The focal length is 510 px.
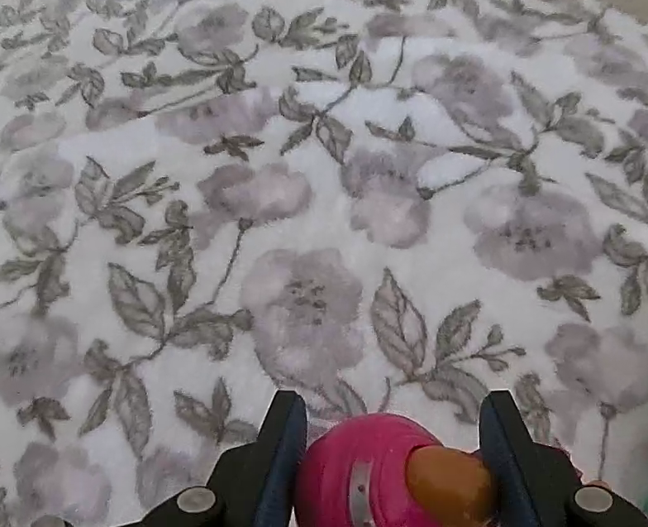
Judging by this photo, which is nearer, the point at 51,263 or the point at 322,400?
the point at 322,400

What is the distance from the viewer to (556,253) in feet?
0.848

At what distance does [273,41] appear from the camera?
361 millimetres

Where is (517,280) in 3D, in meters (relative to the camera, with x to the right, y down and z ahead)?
(0.102, 0.009, 0.255)

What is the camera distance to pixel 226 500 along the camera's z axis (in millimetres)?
79

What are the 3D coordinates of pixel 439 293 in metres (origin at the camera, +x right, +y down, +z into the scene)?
(0.059, 0.015, 0.256)

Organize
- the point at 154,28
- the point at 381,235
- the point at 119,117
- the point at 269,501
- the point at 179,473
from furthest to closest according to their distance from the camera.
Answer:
the point at 154,28
the point at 119,117
the point at 381,235
the point at 179,473
the point at 269,501

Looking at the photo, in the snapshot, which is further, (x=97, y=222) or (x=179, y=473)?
(x=97, y=222)

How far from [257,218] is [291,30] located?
175mm

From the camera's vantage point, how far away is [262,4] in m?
0.389

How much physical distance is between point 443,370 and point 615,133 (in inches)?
7.86

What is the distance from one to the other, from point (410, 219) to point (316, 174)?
0.062 meters

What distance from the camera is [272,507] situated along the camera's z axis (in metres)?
0.082

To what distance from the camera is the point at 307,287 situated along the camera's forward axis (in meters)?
0.264

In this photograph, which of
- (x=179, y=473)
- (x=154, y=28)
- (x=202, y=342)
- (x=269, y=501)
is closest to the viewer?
(x=269, y=501)

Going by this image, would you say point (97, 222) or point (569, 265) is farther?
point (97, 222)

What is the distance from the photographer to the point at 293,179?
29.7 centimetres

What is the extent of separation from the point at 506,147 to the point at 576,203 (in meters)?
0.062

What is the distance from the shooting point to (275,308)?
0.851 feet

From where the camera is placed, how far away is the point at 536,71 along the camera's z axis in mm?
322

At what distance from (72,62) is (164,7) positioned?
0.315 ft

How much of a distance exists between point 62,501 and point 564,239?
1.005ft

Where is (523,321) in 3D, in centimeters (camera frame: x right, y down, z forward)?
(10.1, 3.0, 24.4)
